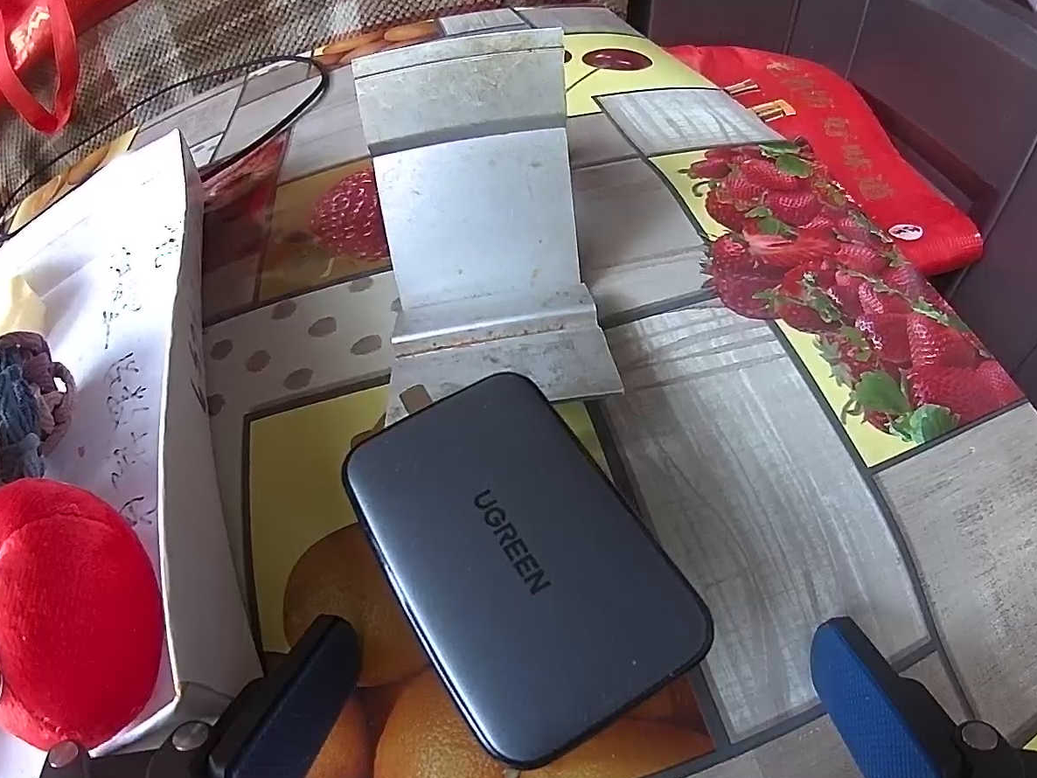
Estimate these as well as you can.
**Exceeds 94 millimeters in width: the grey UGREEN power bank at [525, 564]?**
No

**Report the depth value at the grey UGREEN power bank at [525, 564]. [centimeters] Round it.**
In camera coordinates, the grey UGREEN power bank at [525, 564] has a depth of 8 centimeters.

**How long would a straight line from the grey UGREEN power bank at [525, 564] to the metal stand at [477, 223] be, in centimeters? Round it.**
Going straight from the grey UGREEN power bank at [525, 564] to the metal stand at [477, 223] covers 10 centimeters.

